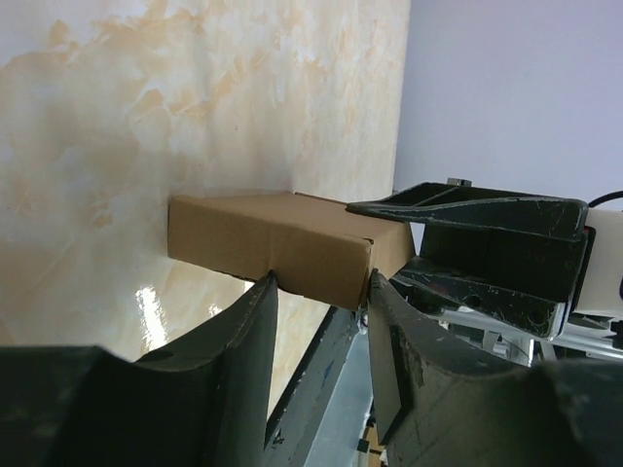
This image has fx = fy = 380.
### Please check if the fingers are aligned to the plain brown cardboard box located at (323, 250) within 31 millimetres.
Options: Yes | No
Yes

